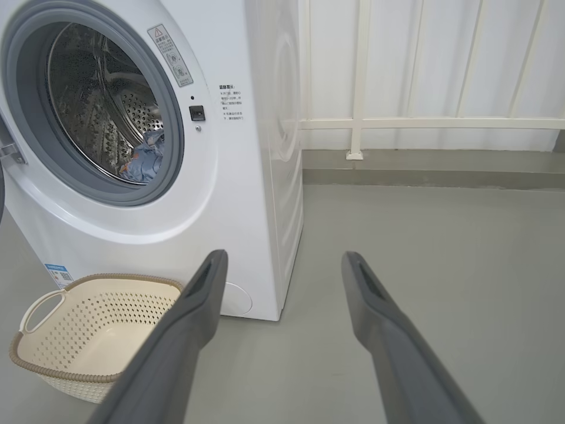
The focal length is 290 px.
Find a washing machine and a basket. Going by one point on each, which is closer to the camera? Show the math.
Washing machine: pixel (99, 113), depth ≈ 70.8 cm
Basket: pixel (78, 349), depth ≈ 61.5 cm
Compare the depths: 61.5 < 70.8
Closer: basket
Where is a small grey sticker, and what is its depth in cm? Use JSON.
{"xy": [165, 43], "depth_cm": 39.0}
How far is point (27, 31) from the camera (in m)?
0.411
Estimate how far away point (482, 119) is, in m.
1.103
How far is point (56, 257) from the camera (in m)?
0.663
